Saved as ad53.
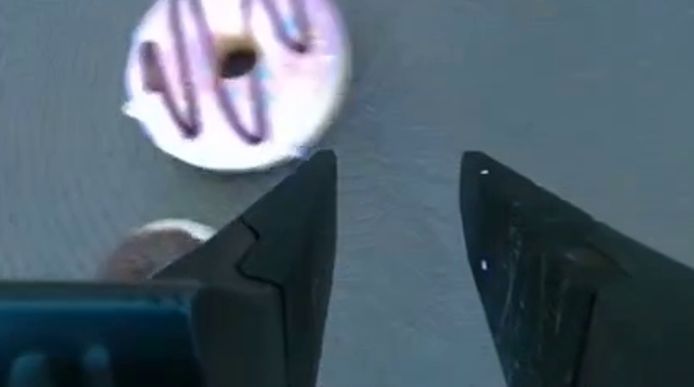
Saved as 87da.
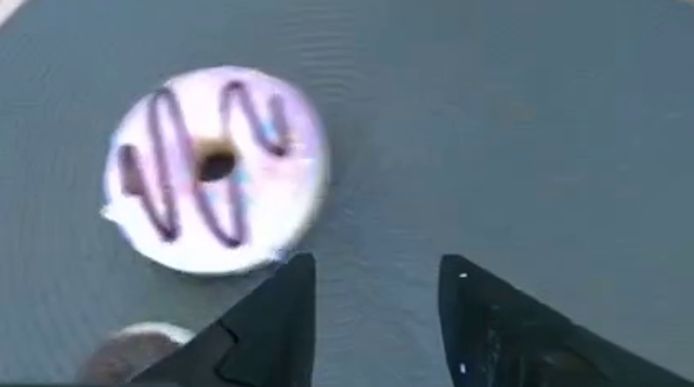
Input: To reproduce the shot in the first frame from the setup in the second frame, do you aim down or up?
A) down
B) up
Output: A
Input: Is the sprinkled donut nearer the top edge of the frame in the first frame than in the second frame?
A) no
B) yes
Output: B
